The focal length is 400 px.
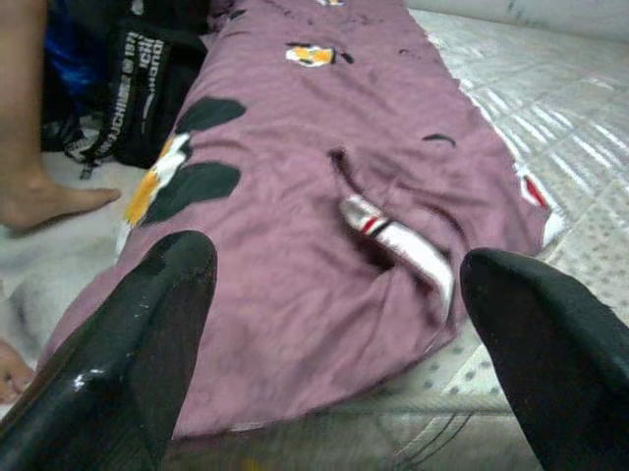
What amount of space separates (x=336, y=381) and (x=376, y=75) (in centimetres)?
57.2

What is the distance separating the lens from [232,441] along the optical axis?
222mm

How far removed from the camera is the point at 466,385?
0.891ft

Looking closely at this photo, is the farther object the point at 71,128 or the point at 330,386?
the point at 71,128

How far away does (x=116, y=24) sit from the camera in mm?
949

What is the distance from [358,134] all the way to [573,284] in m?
0.416

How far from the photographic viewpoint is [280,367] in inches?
8.63

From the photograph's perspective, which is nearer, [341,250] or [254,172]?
[341,250]

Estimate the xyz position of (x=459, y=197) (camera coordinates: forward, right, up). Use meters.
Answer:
(0.313, 0.112, 0.029)

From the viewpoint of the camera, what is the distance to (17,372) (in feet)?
2.096

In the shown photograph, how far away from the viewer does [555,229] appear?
404mm

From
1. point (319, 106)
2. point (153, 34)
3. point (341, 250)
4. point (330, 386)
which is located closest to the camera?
point (330, 386)

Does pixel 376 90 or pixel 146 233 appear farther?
pixel 376 90

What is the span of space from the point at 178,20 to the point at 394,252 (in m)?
1.018

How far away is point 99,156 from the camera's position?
105.1cm

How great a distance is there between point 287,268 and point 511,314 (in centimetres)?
20.5

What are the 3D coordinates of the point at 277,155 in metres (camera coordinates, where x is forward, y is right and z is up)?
(0.409, -0.040, 0.081)

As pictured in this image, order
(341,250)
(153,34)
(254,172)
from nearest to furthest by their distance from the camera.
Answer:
(341,250) < (254,172) < (153,34)

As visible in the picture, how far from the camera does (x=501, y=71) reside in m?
0.897

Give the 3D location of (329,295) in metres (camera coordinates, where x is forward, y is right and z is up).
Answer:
(0.253, 0.008, -0.039)

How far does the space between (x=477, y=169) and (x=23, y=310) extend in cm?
80.5

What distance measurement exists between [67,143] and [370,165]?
1.054 metres

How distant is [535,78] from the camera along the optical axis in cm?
89.3
